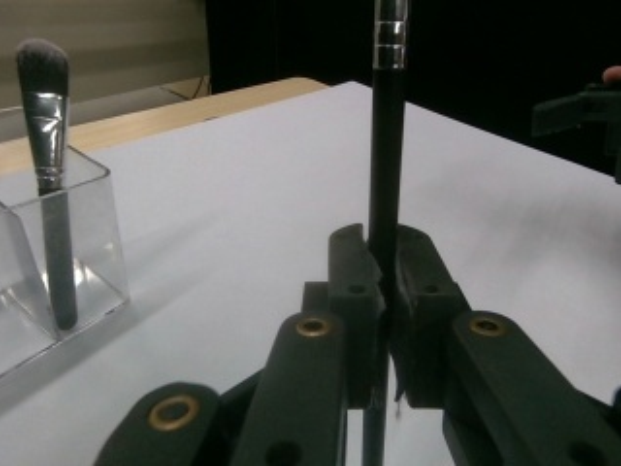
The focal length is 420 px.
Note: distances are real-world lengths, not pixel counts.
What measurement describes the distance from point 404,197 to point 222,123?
0.221 metres

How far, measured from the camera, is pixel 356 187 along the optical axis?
1.304ft

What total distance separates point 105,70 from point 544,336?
5.406 ft

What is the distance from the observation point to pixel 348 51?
1.248 m

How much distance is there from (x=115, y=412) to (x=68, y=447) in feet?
0.070

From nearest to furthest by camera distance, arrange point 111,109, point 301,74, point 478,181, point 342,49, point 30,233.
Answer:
1. point 30,233
2. point 478,181
3. point 342,49
4. point 301,74
5. point 111,109

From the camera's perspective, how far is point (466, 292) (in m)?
0.296

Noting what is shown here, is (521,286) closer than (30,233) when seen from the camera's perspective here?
No

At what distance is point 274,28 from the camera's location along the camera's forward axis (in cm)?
144.1

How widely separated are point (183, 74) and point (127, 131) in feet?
4.783

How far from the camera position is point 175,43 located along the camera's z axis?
169.0cm

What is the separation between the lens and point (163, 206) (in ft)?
1.097

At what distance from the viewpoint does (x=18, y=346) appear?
205 millimetres

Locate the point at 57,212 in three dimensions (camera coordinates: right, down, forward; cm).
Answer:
(-11.0, -0.9, 19.0)

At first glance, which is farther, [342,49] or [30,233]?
[342,49]

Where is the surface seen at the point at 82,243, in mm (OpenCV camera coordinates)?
(-108, 5, 207)

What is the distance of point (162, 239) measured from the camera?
0.303m
